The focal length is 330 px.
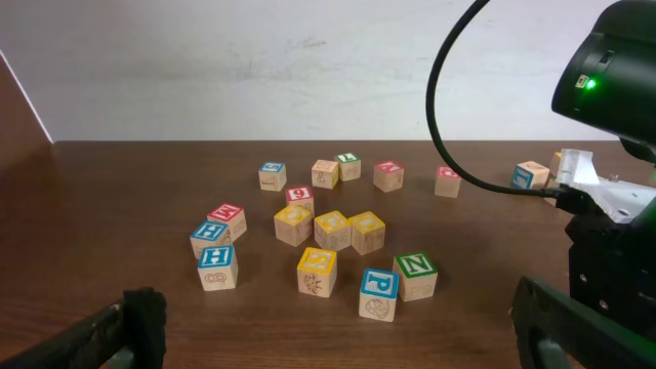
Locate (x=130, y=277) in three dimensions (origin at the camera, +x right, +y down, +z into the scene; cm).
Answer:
(-20.0, 9.3, 33.3)

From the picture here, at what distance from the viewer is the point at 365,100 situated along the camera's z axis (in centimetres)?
58.9

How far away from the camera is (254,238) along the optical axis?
384 mm

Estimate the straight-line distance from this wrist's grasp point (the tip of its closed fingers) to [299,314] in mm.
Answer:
214

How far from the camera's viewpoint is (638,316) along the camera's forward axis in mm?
190

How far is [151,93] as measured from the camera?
599 millimetres

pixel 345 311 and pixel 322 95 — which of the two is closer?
pixel 345 311

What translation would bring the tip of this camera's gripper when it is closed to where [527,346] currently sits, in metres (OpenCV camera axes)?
(0.050, 0.006, -0.014)

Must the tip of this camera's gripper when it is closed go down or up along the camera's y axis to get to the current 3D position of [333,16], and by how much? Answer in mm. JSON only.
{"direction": "up", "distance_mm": 299}

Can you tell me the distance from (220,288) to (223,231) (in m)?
0.059

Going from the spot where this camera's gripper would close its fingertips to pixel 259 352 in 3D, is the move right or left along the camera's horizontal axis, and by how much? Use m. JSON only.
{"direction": "left", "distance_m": 0.053}

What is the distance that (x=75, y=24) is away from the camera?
54.8 cm

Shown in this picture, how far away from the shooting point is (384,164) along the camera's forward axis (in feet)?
1.543

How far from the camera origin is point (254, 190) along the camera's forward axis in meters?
0.475

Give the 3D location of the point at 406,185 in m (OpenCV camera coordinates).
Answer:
(0.113, 0.000, 0.484)

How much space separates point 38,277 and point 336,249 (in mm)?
306

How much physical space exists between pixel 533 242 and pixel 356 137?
1.139ft

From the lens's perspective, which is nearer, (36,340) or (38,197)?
(36,340)

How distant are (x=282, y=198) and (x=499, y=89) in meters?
0.418

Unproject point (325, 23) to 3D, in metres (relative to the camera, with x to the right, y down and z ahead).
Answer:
(-0.005, -0.258, 0.528)

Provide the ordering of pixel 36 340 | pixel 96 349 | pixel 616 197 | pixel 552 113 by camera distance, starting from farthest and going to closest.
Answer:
pixel 552 113
pixel 36 340
pixel 616 197
pixel 96 349

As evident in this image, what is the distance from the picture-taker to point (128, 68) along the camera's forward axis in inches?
22.76

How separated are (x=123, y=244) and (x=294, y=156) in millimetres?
288

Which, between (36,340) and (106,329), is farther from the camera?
(36,340)

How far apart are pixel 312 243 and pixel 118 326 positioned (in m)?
0.302

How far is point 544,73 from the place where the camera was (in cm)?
55.2

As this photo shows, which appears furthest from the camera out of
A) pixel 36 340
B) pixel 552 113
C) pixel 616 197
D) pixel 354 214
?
pixel 552 113
